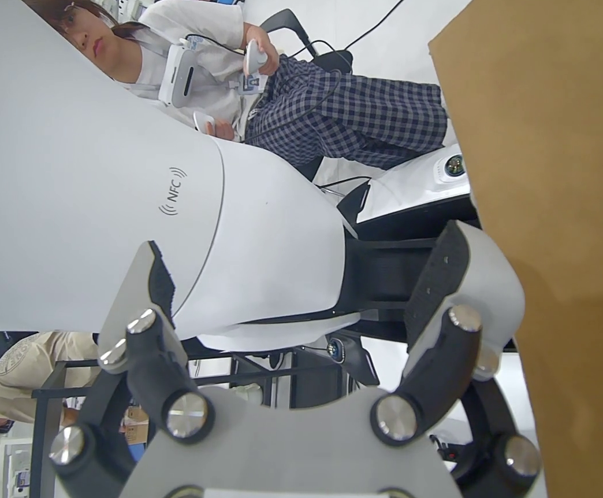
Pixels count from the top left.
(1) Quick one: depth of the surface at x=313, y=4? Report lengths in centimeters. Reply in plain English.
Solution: From the lens, the surface at x=313, y=4 is about 181.4cm away.
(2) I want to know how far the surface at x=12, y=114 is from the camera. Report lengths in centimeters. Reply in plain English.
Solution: The z-distance from the camera to the surface at x=12, y=114 is 14.1cm.
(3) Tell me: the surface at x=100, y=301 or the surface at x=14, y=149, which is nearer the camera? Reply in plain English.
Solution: Between the surface at x=100, y=301 and the surface at x=14, y=149, the one more in the foreground is the surface at x=14, y=149.
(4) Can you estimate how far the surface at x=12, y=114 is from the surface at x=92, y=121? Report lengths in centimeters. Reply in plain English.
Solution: The estimated distance from the surface at x=12, y=114 to the surface at x=92, y=121 is 4.2cm.
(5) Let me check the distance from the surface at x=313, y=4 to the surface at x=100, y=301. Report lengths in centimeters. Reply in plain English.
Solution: Measured in 3D, the distance from the surface at x=313, y=4 to the surface at x=100, y=301 is 244.3cm.
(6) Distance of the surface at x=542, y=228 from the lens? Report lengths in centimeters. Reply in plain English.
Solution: In this image, the depth of the surface at x=542, y=228 is roughly 11.7cm.
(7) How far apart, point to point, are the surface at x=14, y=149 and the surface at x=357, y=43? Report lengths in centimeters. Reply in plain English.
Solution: The 3D distance between the surface at x=14, y=149 and the surface at x=357, y=43 comes to 172.9cm.
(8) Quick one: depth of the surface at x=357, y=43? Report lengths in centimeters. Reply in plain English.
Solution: Along the camera's viewing axis, the surface at x=357, y=43 is 140.8cm out.
